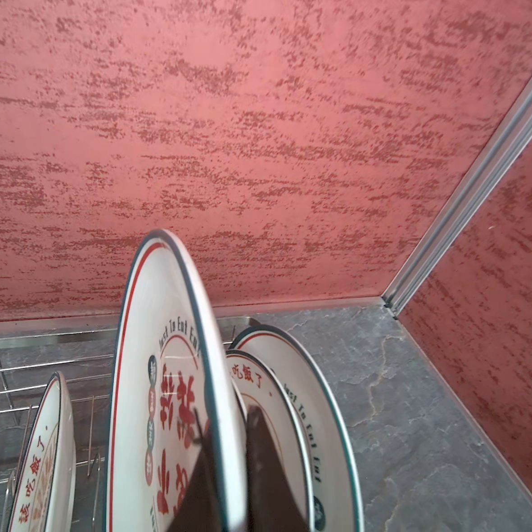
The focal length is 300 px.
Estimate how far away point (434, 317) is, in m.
0.58
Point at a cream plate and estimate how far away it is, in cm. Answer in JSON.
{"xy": [260, 388], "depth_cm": 25.0}
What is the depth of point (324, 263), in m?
0.53
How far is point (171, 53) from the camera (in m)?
0.28
